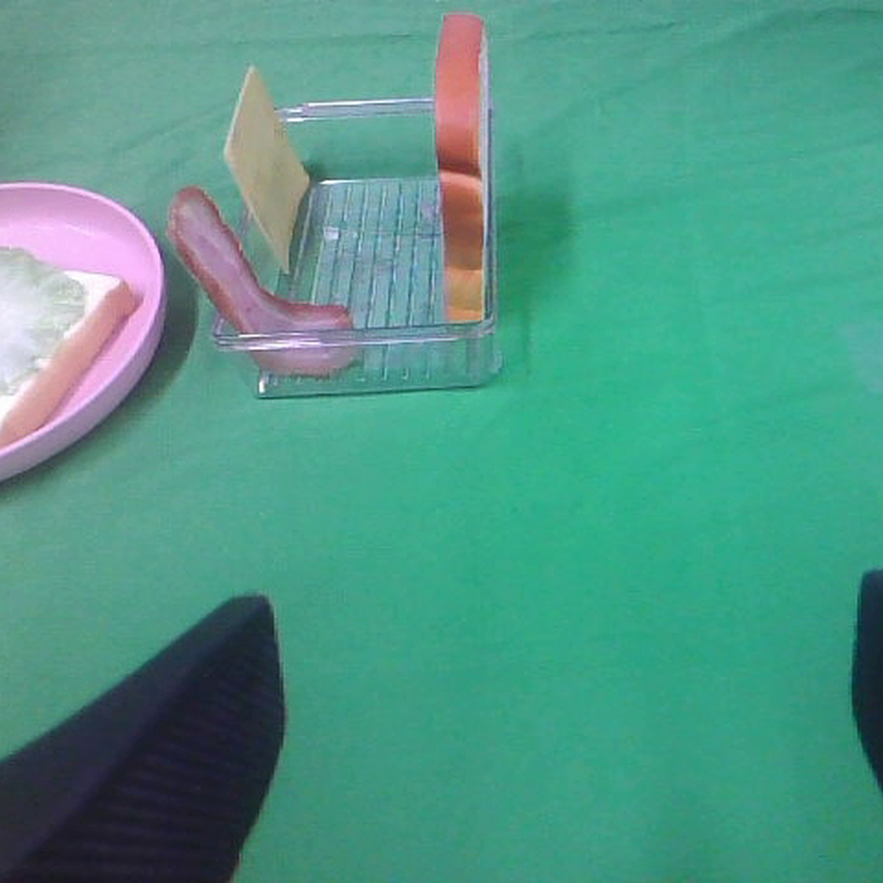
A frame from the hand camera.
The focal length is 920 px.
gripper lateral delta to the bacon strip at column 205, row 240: 15.3 cm left
